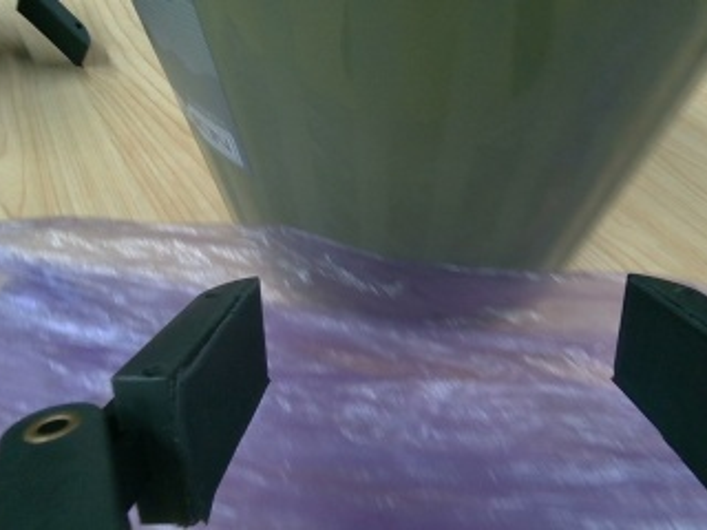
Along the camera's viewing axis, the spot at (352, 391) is 166 mm out.
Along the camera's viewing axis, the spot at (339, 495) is 146 mm out.
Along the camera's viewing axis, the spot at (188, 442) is 66 mm out.
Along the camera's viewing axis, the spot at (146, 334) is 182 mm out.
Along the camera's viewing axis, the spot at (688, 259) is 200 mm out.
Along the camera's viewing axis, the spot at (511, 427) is 157 mm out.
